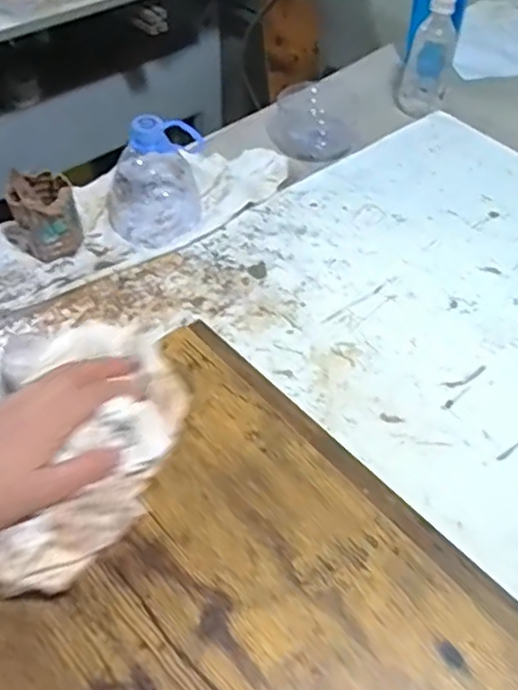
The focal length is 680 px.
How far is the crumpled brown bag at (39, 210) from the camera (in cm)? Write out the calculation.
Opposite edges: (45, 171), (45, 262)
True size ≈ 9.6 cm
Size in pixels = 262 - 171 = 91 px
Distance = focal length * true size / size in pixels = 680 * 9.6 / 91 = 71.7 cm
